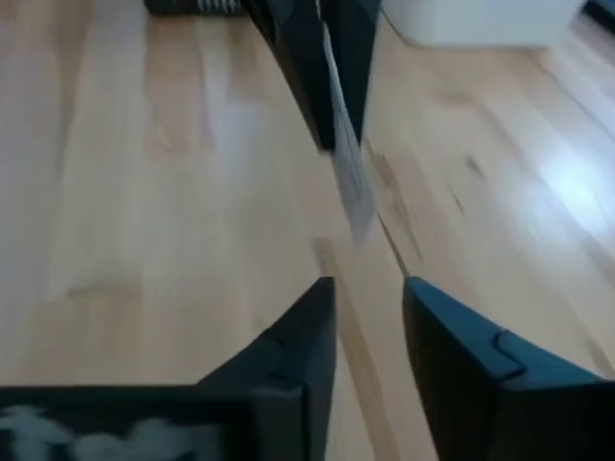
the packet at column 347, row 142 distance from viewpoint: 4.7 inches
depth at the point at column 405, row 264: 9.0 inches
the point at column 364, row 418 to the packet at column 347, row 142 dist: 4.7 inches
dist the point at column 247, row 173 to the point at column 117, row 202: 3.0 inches
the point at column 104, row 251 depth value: 8.7 inches
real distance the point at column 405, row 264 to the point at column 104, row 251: 6.2 inches
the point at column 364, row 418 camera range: 6.9 inches
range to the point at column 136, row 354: 7.4 inches
